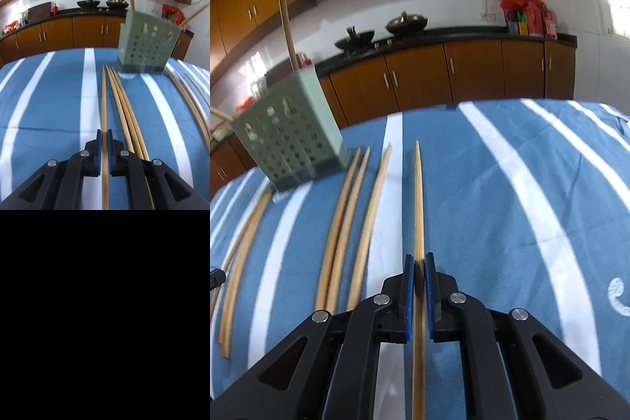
measured depth of the green perforated holder at (148, 46)	184 mm.
camera range to the blue-and-white striped tablecloth at (44, 97)	169 mm.
the surface at (68, 27) vs the surface at (89, 156) depth delta	860 mm.
the surface at (128, 56) z distance from camera	203 mm.
measured depth of the surface at (67, 111)	155 mm.
